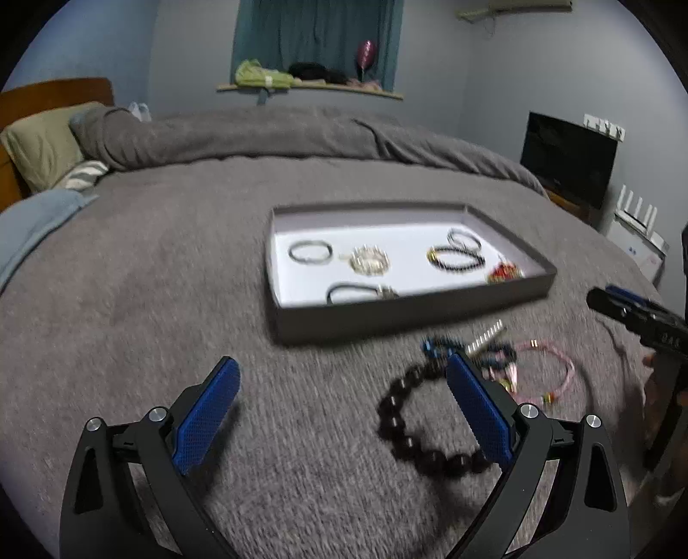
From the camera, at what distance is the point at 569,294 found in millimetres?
243

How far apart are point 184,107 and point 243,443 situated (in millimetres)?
2468

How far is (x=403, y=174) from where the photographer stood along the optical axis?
0.629 m

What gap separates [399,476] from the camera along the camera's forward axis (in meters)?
0.101

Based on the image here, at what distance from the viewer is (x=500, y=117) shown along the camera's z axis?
5.082 ft

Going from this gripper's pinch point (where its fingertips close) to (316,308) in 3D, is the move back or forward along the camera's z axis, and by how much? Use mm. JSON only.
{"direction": "forward", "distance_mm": 29}

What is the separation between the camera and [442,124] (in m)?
2.160

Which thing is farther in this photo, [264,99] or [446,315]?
[264,99]

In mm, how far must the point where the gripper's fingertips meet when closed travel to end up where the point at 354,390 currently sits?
34

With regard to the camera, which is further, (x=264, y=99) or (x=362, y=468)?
(x=264, y=99)

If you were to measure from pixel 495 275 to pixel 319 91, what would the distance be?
2.289m

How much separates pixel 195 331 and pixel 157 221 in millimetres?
270

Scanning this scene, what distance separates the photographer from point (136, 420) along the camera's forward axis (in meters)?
0.103

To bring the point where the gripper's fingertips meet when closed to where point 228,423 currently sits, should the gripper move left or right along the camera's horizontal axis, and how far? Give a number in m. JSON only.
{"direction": "left", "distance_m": 0.060}

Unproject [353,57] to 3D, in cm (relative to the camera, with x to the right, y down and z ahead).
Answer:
(10.1, -240.7, 205.1)

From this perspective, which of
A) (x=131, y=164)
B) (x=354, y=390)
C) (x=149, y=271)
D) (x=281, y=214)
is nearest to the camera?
(x=354, y=390)

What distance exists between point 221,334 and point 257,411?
0.072 meters

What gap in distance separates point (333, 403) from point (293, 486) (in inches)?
2.18

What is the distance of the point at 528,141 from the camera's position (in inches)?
51.88

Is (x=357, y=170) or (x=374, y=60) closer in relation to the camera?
(x=357, y=170)

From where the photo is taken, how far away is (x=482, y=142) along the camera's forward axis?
1.867 m

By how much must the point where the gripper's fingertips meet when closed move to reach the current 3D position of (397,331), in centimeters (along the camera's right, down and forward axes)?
(4.0, 0.0, 6.0)

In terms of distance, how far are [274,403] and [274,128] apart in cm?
77.8

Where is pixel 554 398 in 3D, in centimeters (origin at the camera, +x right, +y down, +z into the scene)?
(13.7, 7.4, 11.9)

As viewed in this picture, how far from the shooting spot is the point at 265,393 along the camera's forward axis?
0.453ft

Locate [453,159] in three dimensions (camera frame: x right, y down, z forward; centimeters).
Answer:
(37.2, -42.2, 77.0)

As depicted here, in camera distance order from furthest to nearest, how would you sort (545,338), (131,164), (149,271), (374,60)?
(374,60)
(131,164)
(149,271)
(545,338)
